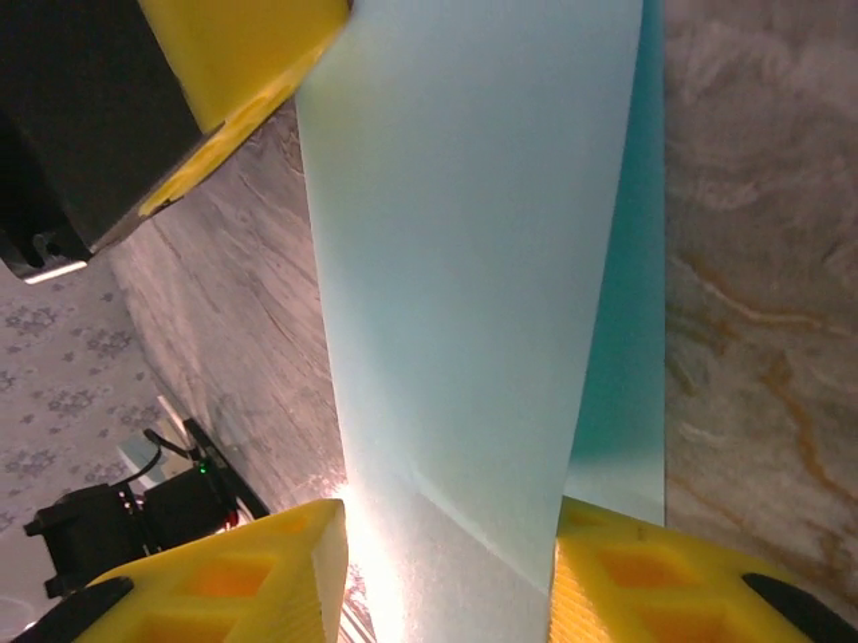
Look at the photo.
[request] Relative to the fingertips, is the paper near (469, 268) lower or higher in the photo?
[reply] higher
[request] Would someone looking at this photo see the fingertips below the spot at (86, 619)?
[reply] no
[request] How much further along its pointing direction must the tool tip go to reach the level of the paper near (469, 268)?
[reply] 0.027 m
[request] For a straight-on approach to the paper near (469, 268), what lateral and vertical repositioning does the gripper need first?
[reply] right: 0.007 m, then up: 0.038 m
